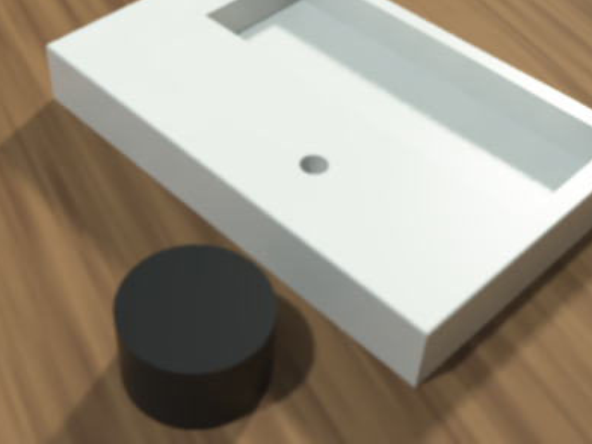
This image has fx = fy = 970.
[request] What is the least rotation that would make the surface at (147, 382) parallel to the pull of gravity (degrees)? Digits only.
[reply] 0
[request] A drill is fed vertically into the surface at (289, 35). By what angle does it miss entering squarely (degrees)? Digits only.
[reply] 0
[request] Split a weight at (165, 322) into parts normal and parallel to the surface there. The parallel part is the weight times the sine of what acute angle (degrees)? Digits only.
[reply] 0
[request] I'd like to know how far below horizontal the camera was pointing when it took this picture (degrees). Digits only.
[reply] 46
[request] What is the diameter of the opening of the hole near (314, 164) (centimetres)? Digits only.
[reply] 0.7
